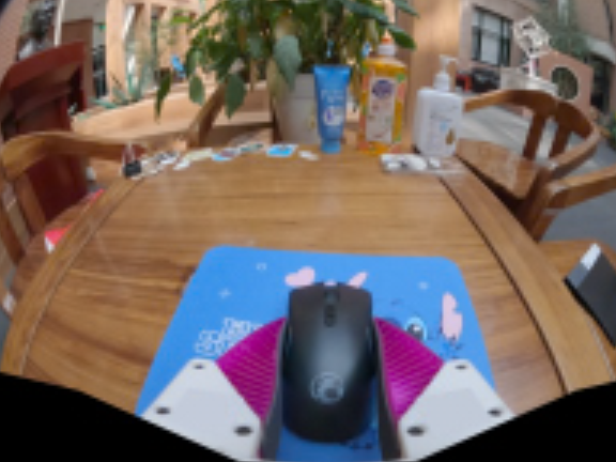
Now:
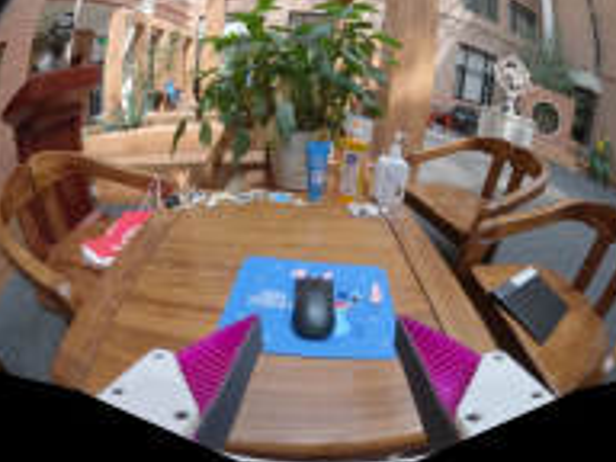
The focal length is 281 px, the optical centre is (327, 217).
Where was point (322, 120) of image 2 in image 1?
[336, 60]
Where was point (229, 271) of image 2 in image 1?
[179, 276]
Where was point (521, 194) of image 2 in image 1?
[577, 154]
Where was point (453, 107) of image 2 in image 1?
[471, 69]
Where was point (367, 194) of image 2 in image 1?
[406, 141]
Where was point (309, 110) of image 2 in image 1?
[319, 53]
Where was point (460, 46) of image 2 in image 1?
[474, 8]
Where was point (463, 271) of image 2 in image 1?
hidden
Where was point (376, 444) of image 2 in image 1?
out of view
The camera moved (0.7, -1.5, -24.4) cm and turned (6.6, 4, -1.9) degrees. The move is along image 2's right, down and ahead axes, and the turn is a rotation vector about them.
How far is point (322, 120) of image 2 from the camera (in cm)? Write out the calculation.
In image 1: (336, 60)
Lens distortion: too large to triangulate
Depth by eye ≈ 114.9 cm
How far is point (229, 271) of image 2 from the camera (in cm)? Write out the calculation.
In image 1: (179, 276)
Lens distortion: too large to triangulate
Depth by eye ≈ 47.1 cm
